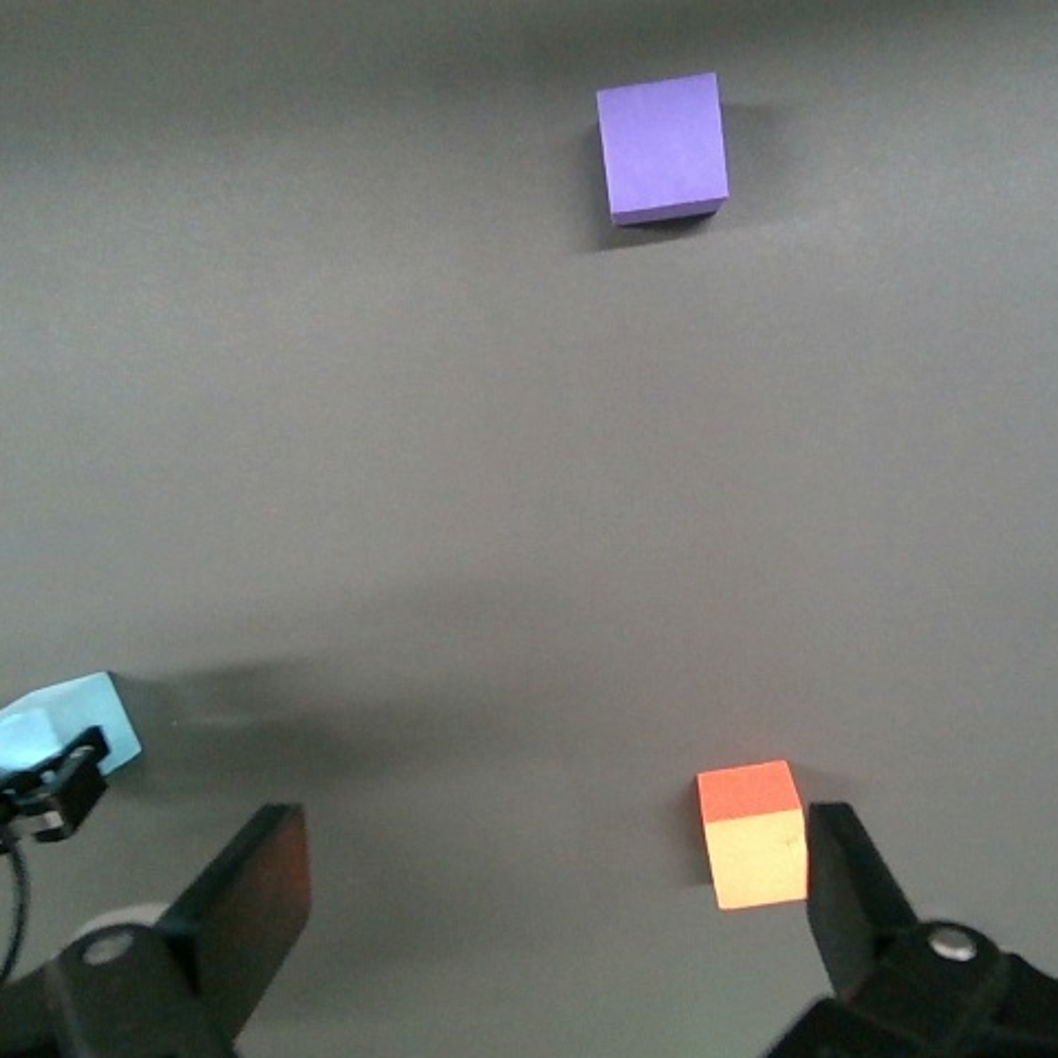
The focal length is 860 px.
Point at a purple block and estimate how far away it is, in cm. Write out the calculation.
Pixel: (662, 126)
Edge pixels: (605, 156), (721, 142)
Apparent size = √((721 − 605)² + (156 − 142)²) = 117 px
Real size ≈ 5.9 cm
Depth = focal length × real size / apparent size = 860 × 5.9 / 117 = 43.4 cm
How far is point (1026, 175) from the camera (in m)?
0.480
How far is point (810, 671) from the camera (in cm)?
55.3
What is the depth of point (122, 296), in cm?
51.8
